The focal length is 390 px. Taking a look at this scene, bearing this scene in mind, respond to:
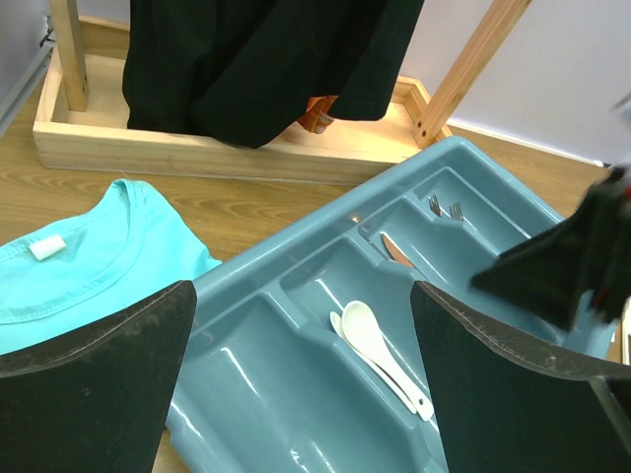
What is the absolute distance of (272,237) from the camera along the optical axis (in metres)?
0.350

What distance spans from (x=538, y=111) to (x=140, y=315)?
0.896 metres

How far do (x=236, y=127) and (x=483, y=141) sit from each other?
55.9 cm

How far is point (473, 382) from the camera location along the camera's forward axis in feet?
0.306

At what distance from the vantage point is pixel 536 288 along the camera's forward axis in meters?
0.274

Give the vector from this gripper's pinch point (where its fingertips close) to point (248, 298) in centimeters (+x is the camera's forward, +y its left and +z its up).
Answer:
(19.7, 5.6, -3.2)

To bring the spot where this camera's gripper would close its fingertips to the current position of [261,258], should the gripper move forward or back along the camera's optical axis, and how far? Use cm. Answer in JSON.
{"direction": "forward", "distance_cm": 18.7}

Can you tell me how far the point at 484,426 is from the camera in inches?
3.44

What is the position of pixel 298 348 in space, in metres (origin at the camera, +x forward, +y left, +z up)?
(0.342, 0.018, -0.095)

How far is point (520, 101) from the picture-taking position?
2.507 feet

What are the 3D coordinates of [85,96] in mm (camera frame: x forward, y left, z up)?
(468, 285, 178)

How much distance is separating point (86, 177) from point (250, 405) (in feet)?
1.001

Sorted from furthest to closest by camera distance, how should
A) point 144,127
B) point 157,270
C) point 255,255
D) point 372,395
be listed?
point 144,127 → point 157,270 → point 255,255 → point 372,395

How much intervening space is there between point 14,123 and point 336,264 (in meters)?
0.404

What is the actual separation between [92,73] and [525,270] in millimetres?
571

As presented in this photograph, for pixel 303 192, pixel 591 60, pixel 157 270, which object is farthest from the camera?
pixel 591 60

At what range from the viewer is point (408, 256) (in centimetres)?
49.5

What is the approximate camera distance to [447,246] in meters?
0.481

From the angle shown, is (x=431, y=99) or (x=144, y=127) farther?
(x=431, y=99)

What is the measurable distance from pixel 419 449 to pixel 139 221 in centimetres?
33.1

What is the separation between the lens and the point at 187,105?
1.359 feet

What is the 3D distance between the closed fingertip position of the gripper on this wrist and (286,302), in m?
0.212

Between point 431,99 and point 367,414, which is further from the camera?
point 431,99

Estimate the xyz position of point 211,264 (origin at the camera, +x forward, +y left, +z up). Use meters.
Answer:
(0.393, 0.109, -0.024)

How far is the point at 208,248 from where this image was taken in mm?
422

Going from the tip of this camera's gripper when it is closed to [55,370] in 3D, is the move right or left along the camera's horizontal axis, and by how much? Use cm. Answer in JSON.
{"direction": "left", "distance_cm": 4.2}
